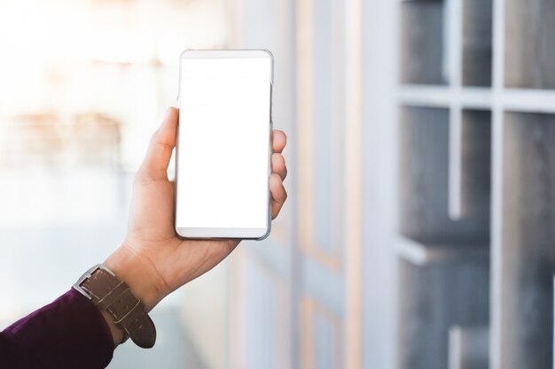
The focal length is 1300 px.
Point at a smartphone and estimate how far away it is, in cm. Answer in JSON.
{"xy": [224, 144], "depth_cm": 107.5}
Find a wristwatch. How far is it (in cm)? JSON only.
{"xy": [118, 304], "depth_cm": 97.8}
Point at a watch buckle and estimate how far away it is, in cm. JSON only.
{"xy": [87, 277], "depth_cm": 97.8}
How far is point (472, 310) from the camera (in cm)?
125.5
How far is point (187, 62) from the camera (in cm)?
107.7
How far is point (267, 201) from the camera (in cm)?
106.2
